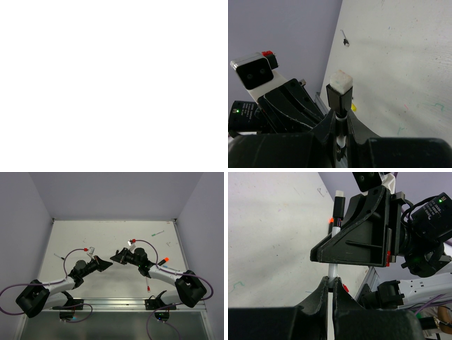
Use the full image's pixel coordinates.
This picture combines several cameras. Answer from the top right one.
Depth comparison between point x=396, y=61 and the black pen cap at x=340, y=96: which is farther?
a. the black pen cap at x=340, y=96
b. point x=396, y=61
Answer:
b. point x=396, y=61
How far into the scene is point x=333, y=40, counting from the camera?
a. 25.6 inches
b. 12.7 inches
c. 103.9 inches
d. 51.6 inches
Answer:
a. 25.6 inches
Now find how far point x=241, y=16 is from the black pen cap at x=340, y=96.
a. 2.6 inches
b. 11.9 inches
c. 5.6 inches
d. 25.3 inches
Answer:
d. 25.3 inches
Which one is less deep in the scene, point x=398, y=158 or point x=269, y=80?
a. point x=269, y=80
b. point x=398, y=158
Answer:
b. point x=398, y=158
